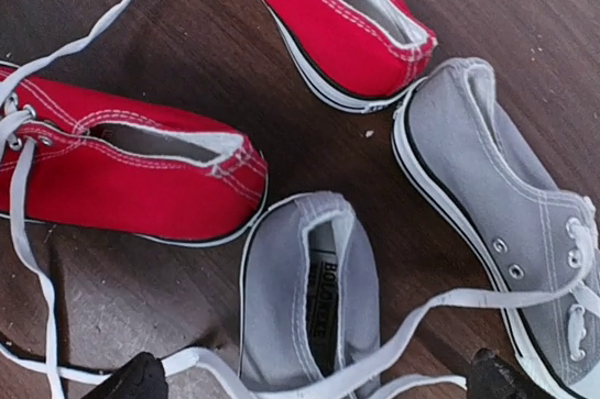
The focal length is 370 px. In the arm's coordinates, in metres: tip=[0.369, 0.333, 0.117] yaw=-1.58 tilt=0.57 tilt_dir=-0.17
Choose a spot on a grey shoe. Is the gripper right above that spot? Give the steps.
Grey shoe: at (461, 150)
Going straight down, the gripper lands at: (303, 336)
Error right in the image ≈ 0.071 m
Error up in the image ≈ 0.075 m
Image right, in the arm's axes = (cos(yaw), sin(yaw)) = (cos(-1.58), sin(-1.58)) = (-0.009, -1.000)
Image up, in the arm's axes = (-sin(yaw), cos(yaw)) = (1.000, -0.009)
Move = error right × image right + error up × image up = 0.071 × (-0.009, -1.000) + 0.075 × (1.000, -0.009) = (0.074, -0.072) m
Target = tip + move = (0.369, 0.333) + (0.074, -0.072) = (0.443, 0.261) m
Distance to move = √(0.074² + (-0.072)²) = 0.103 m
Lined up (within 0.02 m)? 0.103 ≥ 0.02, so no
